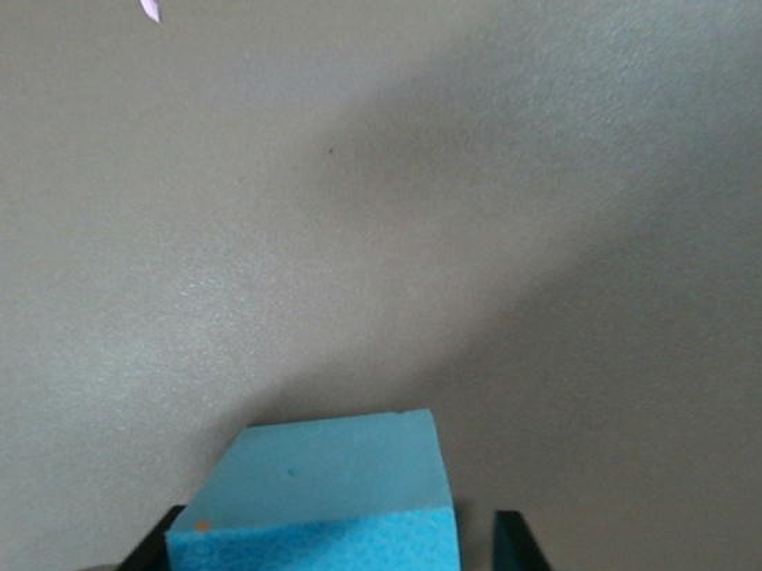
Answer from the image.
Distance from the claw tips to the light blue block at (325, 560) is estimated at 6cm.
